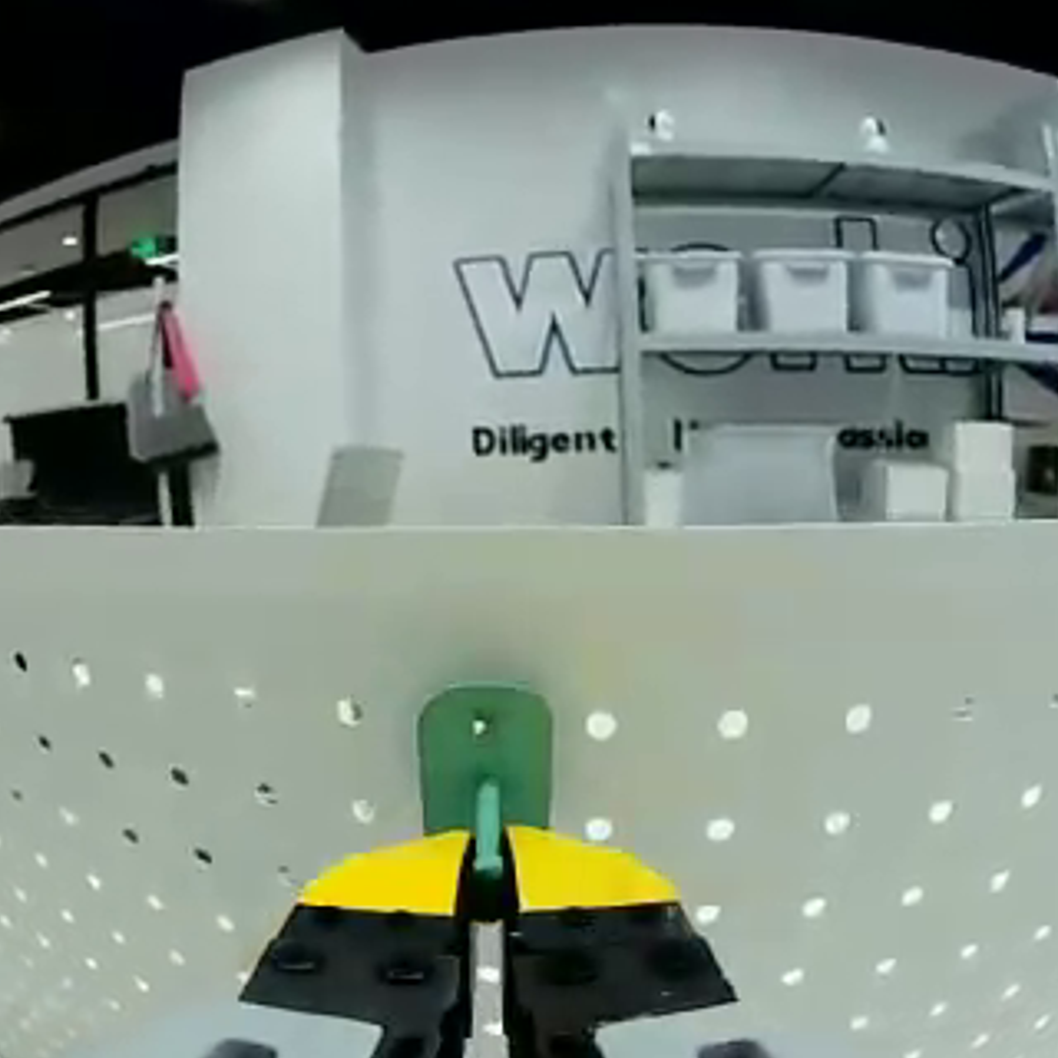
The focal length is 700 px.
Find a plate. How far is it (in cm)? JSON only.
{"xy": [940, 781], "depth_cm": 11.9}
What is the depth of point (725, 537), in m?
0.119
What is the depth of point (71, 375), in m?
3.353
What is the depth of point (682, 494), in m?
2.041
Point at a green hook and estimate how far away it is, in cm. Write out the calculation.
Pixel: (484, 755)
Endpoints: (424, 781), (547, 781)
Size in pixels = 547 - 424 = 123 px
Actual size: about 2.3 cm
Depth = focal length * actual size / size in pixels = 700 * 2.3 / 123 = 13.1 cm
